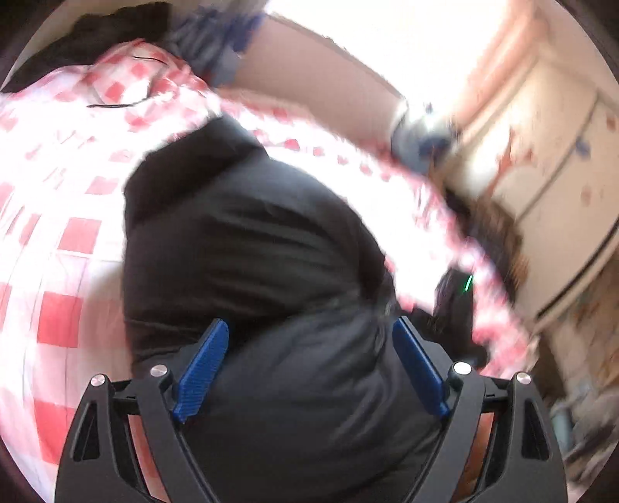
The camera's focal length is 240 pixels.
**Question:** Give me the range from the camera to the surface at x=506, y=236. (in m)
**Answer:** 0.991

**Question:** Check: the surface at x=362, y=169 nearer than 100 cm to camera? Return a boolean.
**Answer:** true

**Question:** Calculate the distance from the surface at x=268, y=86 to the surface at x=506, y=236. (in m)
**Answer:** 1.436

